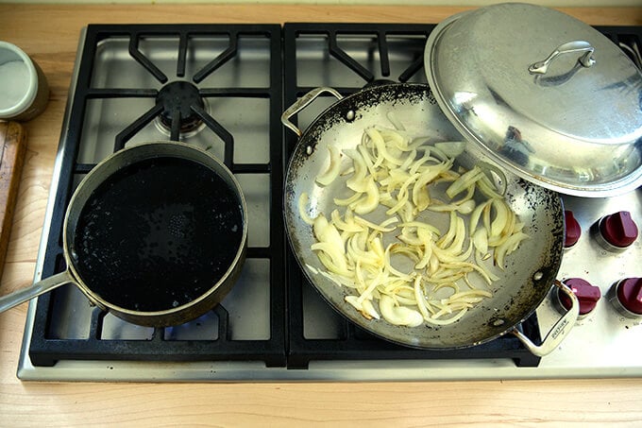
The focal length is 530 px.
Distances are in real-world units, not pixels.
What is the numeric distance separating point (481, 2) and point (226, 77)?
504mm

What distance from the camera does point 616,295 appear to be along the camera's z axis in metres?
0.76

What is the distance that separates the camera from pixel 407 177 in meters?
0.84

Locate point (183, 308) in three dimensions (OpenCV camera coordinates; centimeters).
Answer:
(-16, 11, 61)

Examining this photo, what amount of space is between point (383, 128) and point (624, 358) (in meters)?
0.48

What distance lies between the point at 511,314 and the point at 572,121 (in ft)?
0.89

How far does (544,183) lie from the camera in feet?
2.14

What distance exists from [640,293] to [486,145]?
0.31 metres

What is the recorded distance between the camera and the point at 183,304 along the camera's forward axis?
64 cm

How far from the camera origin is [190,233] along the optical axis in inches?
27.5

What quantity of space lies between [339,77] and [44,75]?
501 mm

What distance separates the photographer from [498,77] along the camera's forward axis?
652 mm

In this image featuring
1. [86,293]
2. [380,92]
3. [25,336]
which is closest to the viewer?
[86,293]

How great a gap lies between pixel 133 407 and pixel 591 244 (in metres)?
0.69

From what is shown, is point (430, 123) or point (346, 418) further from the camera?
point (430, 123)

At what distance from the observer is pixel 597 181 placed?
666mm

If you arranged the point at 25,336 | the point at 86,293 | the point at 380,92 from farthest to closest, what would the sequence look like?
1. the point at 380,92
2. the point at 25,336
3. the point at 86,293

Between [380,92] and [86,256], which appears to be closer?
[86,256]

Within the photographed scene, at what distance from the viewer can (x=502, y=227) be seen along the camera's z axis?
81cm

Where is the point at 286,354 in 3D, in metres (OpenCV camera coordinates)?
(-0.05, 0.19, 0.70)

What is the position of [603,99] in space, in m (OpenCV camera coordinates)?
(0.34, -0.14, 0.65)

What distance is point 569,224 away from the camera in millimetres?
787

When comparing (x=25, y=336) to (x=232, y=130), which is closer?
(x=25, y=336)
